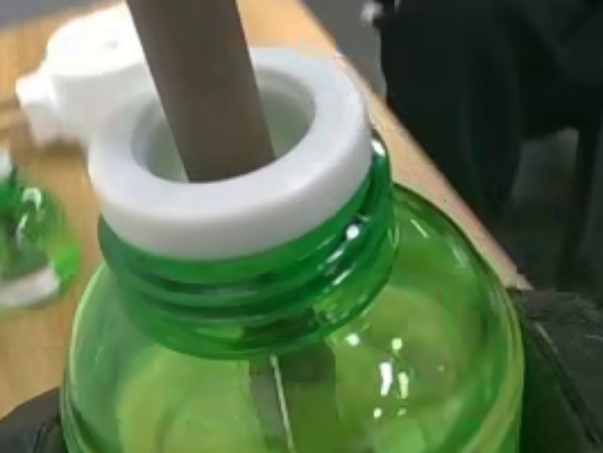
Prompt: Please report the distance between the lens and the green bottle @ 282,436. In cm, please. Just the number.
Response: 7.3

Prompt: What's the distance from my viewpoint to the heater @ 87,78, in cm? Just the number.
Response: 37.0

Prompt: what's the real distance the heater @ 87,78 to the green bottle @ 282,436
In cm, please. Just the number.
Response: 31.9

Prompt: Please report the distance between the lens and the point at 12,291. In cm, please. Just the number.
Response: 30.6

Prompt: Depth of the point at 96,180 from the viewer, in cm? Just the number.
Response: 7.1

